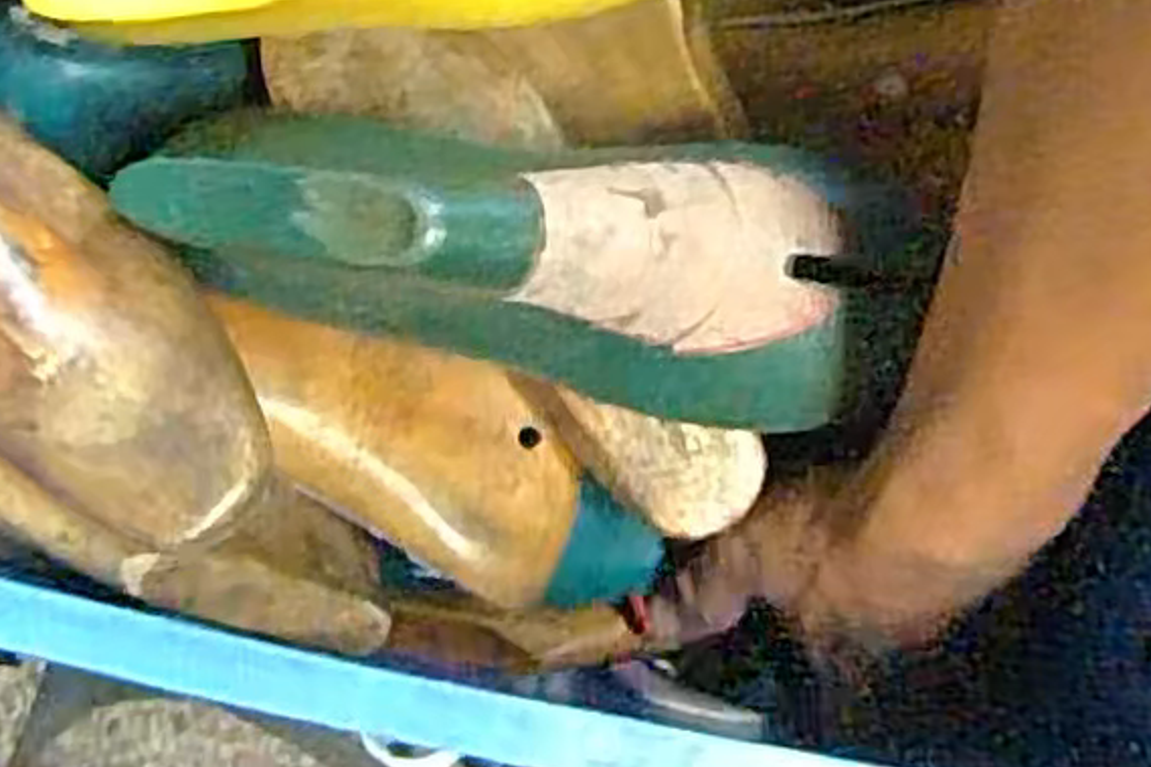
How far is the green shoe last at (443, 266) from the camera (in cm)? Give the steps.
Endpoints: (110, 193), (845, 248)
Actual size: about 22.0 cm
Size in pixels = sqrt((845 - 110)^2 + (248 - 193)^2) = 737 px
Focal length: about 1300 px
Depth = focal length * actual size / size in pixels = 1300 * 22.0 / 737 = 38.8 cm
